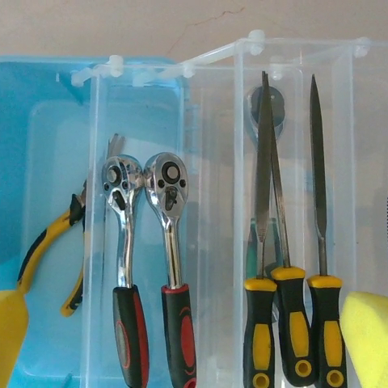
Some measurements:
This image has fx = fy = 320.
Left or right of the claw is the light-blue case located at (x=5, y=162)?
left
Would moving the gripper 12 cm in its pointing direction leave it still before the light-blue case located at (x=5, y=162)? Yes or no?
yes
